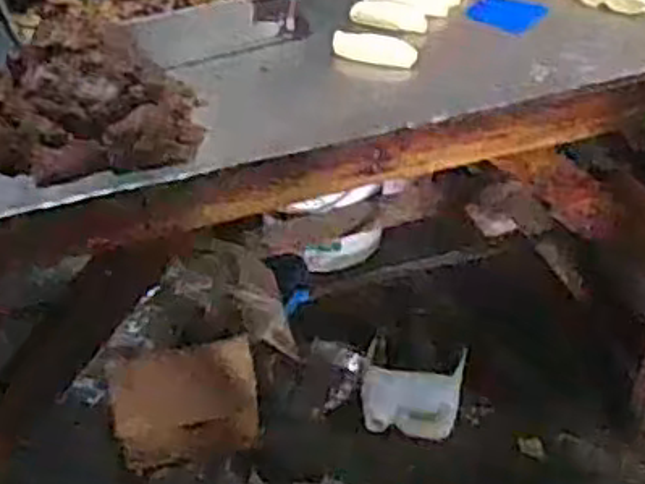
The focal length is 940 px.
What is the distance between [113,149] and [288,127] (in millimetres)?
269

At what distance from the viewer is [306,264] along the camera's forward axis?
1.999 m

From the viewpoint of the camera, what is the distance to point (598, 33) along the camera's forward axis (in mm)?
1209

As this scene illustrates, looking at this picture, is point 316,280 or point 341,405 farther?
point 316,280

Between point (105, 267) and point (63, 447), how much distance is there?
1.860ft

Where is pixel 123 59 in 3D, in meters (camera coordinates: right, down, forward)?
(-0.213, -0.195, 0.997)

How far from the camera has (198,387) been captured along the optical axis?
1646 mm

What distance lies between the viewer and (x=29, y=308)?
1117 millimetres

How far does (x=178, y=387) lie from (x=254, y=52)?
2.220ft

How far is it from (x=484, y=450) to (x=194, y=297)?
1.946 feet

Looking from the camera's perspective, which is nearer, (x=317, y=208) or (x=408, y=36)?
(x=408, y=36)

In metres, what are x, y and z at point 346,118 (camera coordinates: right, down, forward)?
(0.030, -0.154, 1.185)

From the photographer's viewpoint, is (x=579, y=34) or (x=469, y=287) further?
(x=469, y=287)

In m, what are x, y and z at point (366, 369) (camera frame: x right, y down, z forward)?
(0.081, 0.240, 1.770)

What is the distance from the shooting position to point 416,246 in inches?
78.37

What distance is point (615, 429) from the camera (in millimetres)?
1716

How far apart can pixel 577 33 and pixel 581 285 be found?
751mm

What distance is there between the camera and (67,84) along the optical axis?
0.980 m

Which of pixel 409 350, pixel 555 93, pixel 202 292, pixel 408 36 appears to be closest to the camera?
pixel 555 93

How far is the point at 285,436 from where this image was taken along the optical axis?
67.98 inches

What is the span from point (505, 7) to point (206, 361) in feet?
2.567

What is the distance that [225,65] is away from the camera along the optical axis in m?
1.206

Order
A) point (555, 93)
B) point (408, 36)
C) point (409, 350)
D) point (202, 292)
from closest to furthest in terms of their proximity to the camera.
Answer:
point (555, 93) < point (408, 36) < point (202, 292) < point (409, 350)
